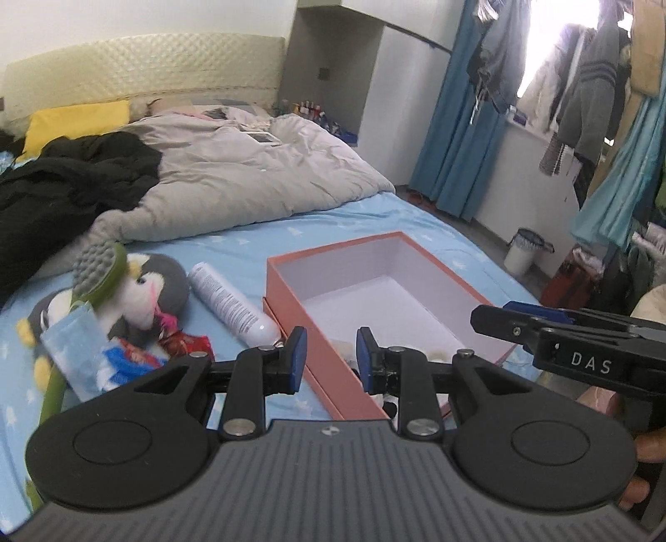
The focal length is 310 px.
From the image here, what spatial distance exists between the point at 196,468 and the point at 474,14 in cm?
217.2

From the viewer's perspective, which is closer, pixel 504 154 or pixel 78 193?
pixel 78 193

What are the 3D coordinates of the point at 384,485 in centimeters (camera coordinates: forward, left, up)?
(4.3, -0.9, -3.9)

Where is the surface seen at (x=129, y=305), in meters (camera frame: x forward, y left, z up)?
(0.389, 0.299, -0.066)

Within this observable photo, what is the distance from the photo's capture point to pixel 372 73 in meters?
1.680

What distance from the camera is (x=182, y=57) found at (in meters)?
1.347

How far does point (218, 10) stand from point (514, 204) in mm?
2412

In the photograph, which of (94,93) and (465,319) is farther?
(94,93)

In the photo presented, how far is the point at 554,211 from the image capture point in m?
1.773

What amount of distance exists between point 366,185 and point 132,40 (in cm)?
153.8

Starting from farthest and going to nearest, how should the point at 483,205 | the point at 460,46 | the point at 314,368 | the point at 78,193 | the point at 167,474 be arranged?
the point at 483,205, the point at 460,46, the point at 78,193, the point at 314,368, the point at 167,474

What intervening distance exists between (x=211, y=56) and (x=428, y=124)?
5.509 feet

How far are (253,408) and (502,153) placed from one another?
8.092 feet

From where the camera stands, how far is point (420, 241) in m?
0.867

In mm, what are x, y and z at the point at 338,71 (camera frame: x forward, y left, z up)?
(1899, -46, 1323)

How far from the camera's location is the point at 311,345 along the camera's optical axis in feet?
1.364

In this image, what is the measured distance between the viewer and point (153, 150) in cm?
80.9

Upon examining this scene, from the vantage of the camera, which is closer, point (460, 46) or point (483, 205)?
point (460, 46)

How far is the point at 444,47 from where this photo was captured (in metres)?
1.783

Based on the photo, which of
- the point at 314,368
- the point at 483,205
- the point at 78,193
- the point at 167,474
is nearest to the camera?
the point at 167,474

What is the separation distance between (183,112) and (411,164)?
180.8cm

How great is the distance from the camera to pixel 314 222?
826 mm

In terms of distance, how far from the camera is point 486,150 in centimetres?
198.0
